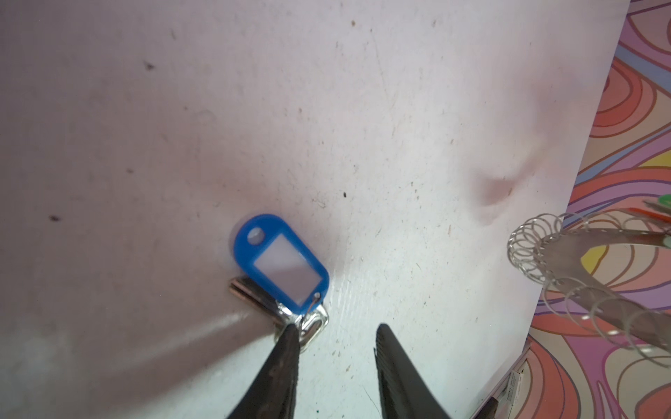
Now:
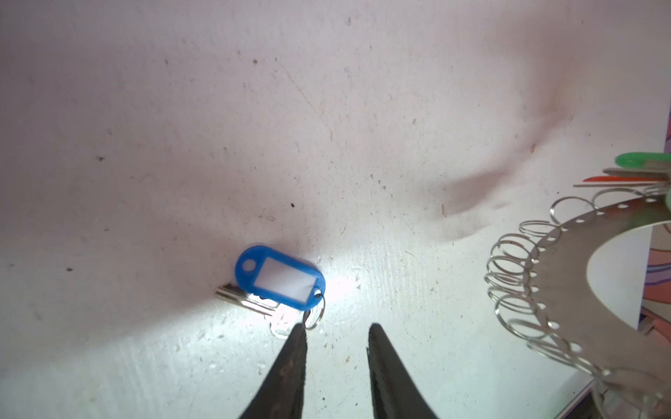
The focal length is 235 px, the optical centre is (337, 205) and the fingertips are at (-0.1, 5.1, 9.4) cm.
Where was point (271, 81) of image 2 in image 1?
[361, 52]
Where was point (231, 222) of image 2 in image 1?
[284, 199]
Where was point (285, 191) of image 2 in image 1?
[342, 177]
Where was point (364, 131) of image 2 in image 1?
[417, 137]
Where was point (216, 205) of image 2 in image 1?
[273, 175]
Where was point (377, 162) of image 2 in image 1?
[419, 170]
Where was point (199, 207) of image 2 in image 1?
[256, 171]
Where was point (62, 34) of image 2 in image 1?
out of view
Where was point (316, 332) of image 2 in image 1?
[329, 338]
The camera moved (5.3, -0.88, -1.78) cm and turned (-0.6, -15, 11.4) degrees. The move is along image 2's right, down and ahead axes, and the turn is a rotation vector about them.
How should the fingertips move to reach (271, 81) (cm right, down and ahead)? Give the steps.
Match in image 1: (361, 52)
Lens distortion: small
Corrected for the turn = (361, 52) rotated by (0.6, 15, -11.4) degrees = (393, 33)
Parallax in x = 393 − 271 = 122 px
Pixels from centre = 393 − 337 = 56 px
Depth = (focal length × move right − pixels from centre × move ahead) / parallax = (235 × 5.3 − 56 × (-1.78)) / 122 = (1245.5 − (-99.68)) / 122 = 1345.18 / 122 = 11.0 cm
Right of the camera ≈ -3.1 cm
Down from the camera ≈ -5.5 cm
Offset = (right, down, depth) − fingertips = (-3.1, -5.5, 11.0) − (-0.1, 5.1, 9.4) = (-3.0, -10.6, 1.6) cm
Between the fingers? no
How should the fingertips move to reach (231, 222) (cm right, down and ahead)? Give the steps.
Match in image 1: (284, 199)
Lens distortion: small
Corrected for the turn = (284, 199) rotated by (0.6, 15, -11.4) degrees = (346, 201)
Parallax in x = 346 − 231 = 115 px
Pixels from centre = 346 − 337 = 9 px
Depth = (focal length × move right − pixels from centre × move ahead) / parallax = (235 × 5.3 − 9 × (-1.78)) / 115 = (1245.5 − (-16.02)) / 115 = 1261.52 / 115 = 11.0 cm
Right of the camera = (x − centre x) × depth / focal length = (231 − 337) × 11.0 / 235 = -5.0 cm
Down from the camera = (y − centre y) × depth / focal length = (222 − 205) × 11.0 / 235 = 0.8 cm
Offset = (right, down, depth) − fingertips = (-5.0, 0.8, 11.0) − (-0.1, 5.1, 9.4) = (-4.9, -4.3, 1.6) cm
Between the fingers? no
